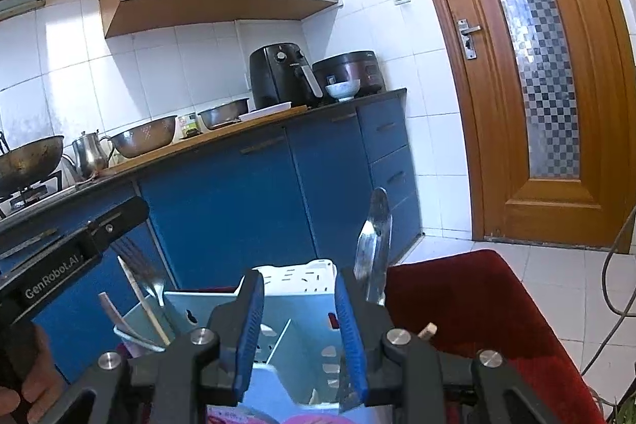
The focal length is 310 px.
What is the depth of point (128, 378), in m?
0.063
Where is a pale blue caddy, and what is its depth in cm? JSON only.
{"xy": [297, 360], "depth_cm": 19.5}
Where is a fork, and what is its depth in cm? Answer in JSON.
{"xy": [143, 268], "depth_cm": 23.4}
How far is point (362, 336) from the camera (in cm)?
8.1
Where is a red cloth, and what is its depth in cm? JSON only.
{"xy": [490, 313], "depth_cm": 28.6}
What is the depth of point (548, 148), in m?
1.004
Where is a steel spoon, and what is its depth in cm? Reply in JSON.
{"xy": [372, 248], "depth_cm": 17.0}
